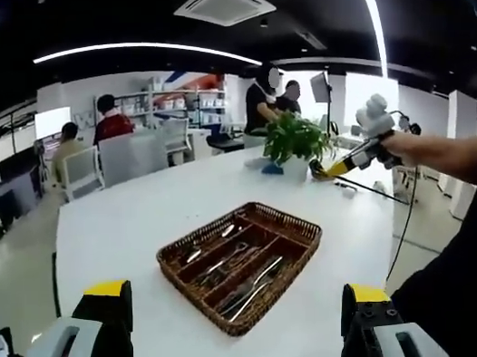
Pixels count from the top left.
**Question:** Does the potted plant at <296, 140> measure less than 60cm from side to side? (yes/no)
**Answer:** yes

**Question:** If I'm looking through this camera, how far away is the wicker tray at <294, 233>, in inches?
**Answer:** Looks like 20.5in.

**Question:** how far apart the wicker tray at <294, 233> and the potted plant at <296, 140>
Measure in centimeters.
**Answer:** About 47.3cm, straight-line.

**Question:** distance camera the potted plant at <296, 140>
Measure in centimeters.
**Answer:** Roughly 82.3cm.

